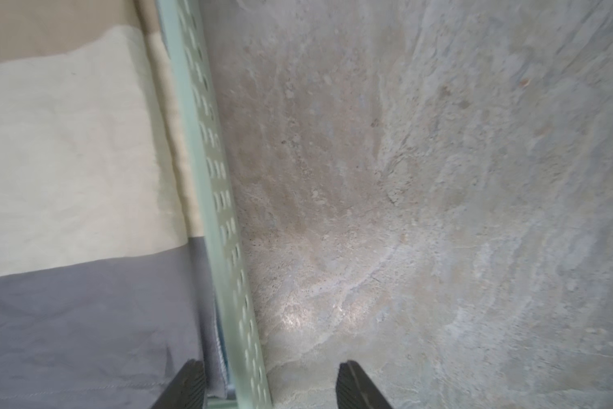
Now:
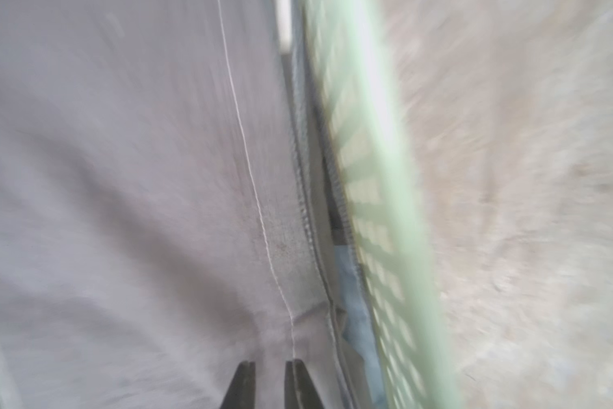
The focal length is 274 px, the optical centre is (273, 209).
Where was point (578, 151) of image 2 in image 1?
[444, 74]
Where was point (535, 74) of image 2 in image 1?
[406, 8]
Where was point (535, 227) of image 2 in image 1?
[416, 143]
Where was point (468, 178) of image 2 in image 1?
[360, 105]
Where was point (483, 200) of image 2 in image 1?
[373, 124]
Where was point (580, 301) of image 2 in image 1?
[454, 202]
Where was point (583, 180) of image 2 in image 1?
[449, 99]
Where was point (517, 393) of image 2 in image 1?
[413, 287]
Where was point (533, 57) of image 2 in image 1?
out of view
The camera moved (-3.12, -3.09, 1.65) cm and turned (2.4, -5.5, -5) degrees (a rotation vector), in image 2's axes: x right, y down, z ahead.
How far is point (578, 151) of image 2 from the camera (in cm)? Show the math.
In image 1: (444, 74)
Lens distortion: small, but non-square pixels can throw off triangulation
Depth by eye ≈ 13.8 cm
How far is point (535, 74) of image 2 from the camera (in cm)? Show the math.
In image 1: (406, 8)
Lens distortion: small, but non-square pixels can throw off triangulation
Depth by eye ≈ 13.9 cm
